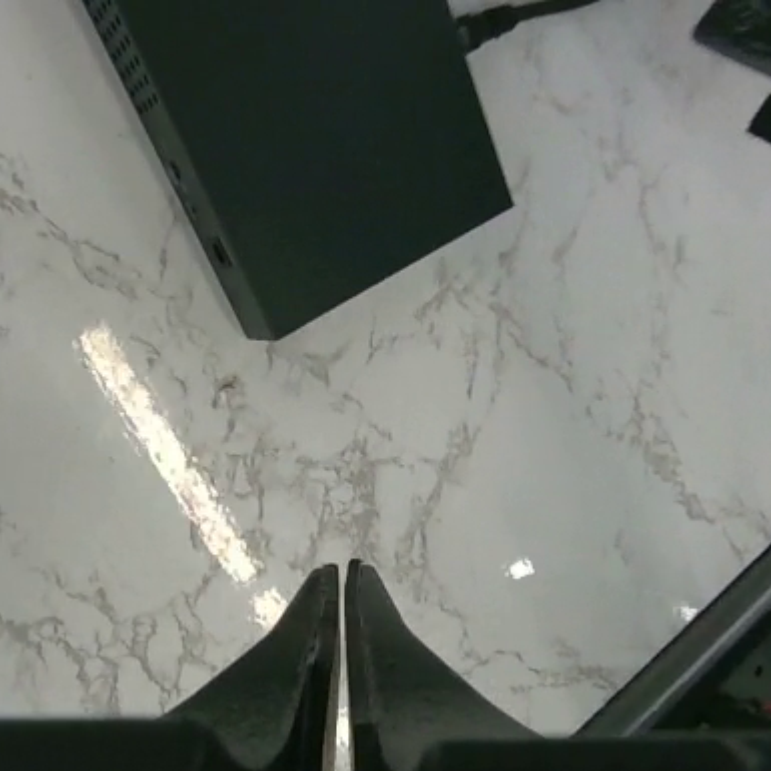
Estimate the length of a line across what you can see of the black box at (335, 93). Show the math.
Physical size ≈ 10.1 cm
Endpoints: (169, 175), (457, 34)
Size in pixels = √((457 − 169)² + (175 − 34)²) = 321 px
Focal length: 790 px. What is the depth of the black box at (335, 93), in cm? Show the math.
Distance from the camera = focal length × physical size / size in pixels = 790 × 10.1 / 321 = 24.9 cm
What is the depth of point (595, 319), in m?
0.326
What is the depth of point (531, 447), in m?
0.322
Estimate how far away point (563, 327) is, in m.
0.318
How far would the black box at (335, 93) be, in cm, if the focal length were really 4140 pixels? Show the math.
Distance from the camera = focal length × physical size / size in pixels = 4140 × 10.1 / 321 = 130.3 cm
